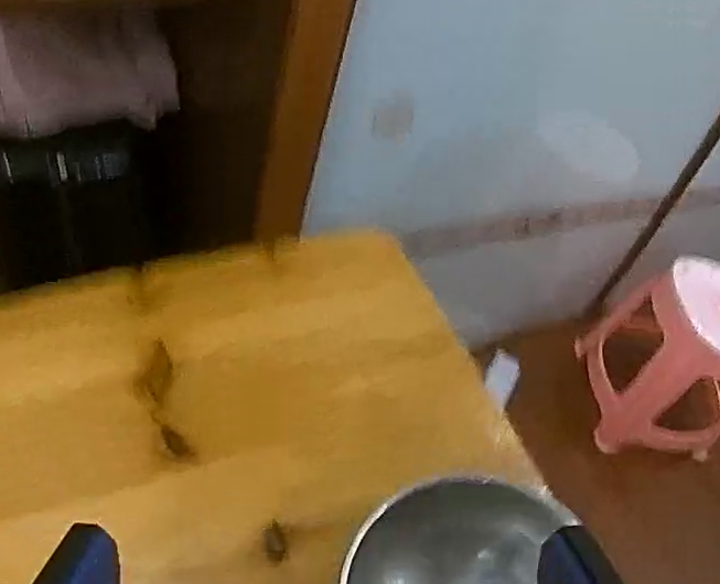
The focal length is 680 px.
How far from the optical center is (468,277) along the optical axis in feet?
3.474

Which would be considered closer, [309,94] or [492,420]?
[492,420]

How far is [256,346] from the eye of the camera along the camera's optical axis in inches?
13.84

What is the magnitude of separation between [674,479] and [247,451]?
1.150 m

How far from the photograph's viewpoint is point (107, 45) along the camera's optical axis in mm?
821

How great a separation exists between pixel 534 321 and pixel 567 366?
0.380 feet

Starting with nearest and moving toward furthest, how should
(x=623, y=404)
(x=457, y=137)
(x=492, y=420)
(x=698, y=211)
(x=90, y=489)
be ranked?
(x=90, y=489) → (x=492, y=420) → (x=457, y=137) → (x=623, y=404) → (x=698, y=211)

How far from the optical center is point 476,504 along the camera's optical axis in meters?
0.261

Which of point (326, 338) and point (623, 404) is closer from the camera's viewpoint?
point (326, 338)

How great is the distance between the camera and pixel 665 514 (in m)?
1.139

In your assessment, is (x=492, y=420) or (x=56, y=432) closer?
(x=56, y=432)

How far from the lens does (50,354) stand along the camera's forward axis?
31.8cm

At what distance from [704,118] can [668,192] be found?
0.598ft

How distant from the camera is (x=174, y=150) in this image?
91.3cm

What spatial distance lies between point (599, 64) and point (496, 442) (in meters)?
0.607

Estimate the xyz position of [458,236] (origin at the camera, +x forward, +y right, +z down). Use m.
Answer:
(0.946, 0.138, -0.079)

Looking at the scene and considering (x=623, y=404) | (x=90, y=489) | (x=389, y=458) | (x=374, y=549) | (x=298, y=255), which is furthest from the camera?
(x=623, y=404)

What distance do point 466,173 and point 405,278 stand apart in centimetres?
46.6

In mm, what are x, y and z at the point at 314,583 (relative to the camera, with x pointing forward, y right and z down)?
(277, -19, 127)

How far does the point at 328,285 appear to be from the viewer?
0.391 m

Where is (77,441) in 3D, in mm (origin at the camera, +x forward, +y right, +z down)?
(293, -132, 68)

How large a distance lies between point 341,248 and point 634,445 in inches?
40.71

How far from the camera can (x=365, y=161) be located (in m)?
0.741
